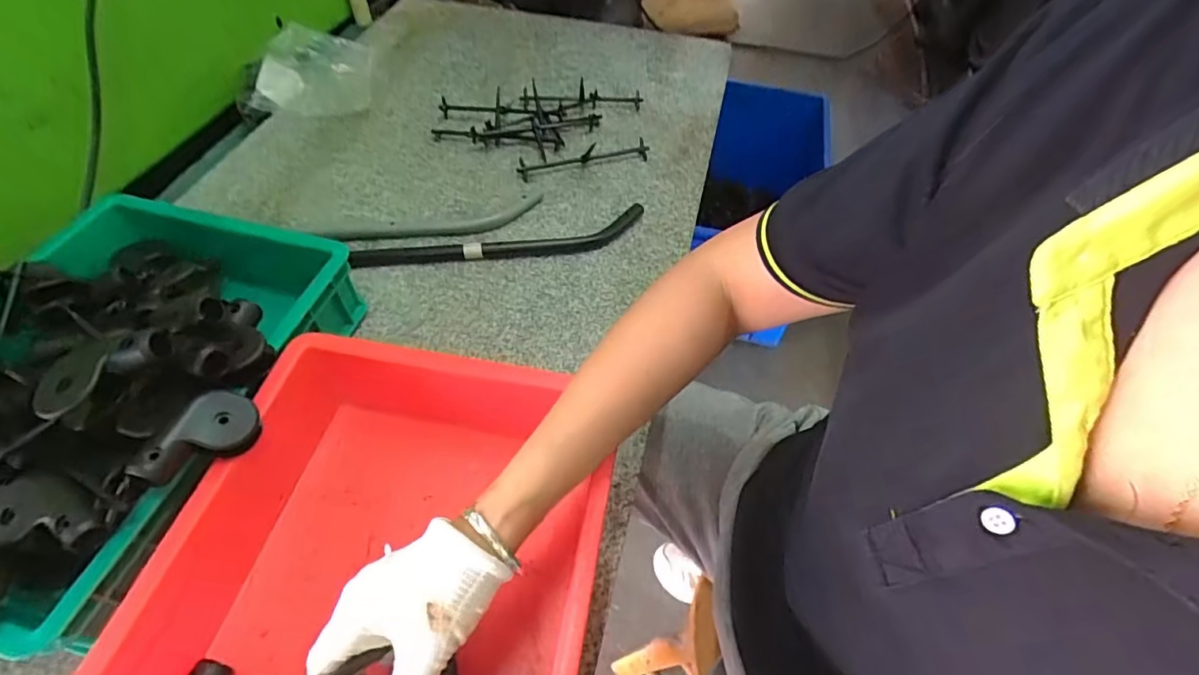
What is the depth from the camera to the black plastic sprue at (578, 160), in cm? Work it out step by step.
Opposite edges: (515, 170), (649, 146)
Actual span across the line of sight ~ 17.8 cm
Span in the image = sqrt((649 - 515)**2 + (170 - 146)**2) = 136 px
Focal length ~ 550 px
Distance from the camera = focal length * actual span / span in the image = 550 * 17.8 / 136 = 72.0 cm
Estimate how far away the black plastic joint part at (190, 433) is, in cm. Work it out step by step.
Opposite edges: (124, 469), (260, 414)
Actual span across the line of sight ~ 9.6 cm
Span in the image = sqrt((260 - 124)**2 + (469 - 414)**2) = 147 px
Distance from the camera = focal length * actual span / span in the image = 550 * 9.6 / 147 = 35.9 cm
